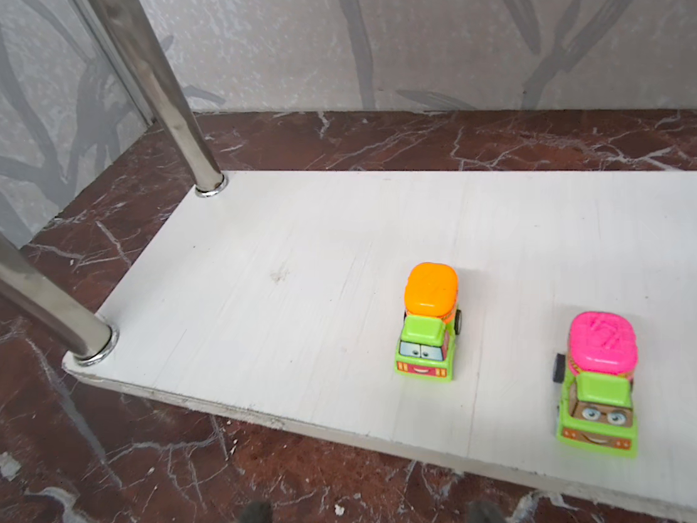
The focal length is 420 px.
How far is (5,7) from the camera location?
1.846 ft

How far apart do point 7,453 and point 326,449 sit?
0.845 ft

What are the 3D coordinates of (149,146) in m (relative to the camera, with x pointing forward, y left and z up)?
(0.623, 0.282, 0.152)

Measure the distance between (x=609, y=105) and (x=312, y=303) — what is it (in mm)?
408

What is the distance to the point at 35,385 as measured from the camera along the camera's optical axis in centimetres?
37.3

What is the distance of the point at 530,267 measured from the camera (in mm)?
247

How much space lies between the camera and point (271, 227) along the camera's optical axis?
12.94 inches

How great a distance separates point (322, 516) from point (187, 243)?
21.1cm

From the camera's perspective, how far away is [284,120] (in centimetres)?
58.2

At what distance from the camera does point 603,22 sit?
1.373ft

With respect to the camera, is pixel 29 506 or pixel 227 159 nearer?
pixel 29 506

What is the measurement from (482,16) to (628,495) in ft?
1.461

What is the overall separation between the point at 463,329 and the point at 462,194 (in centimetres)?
10.9

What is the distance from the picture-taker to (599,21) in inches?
16.54

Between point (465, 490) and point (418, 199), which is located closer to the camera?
point (465, 490)

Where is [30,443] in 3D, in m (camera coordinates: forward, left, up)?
(0.334, 0.246, -0.133)

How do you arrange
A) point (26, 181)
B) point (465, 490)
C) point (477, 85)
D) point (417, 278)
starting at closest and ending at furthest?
point (417, 278)
point (465, 490)
point (477, 85)
point (26, 181)

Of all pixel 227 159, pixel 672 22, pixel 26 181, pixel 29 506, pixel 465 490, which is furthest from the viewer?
pixel 26 181

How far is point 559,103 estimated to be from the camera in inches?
18.95

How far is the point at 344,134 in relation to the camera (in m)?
0.522

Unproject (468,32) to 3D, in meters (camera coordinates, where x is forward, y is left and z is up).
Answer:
(0.474, -0.133, 0.236)

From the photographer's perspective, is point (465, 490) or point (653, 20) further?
point (653, 20)

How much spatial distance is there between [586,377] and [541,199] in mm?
143
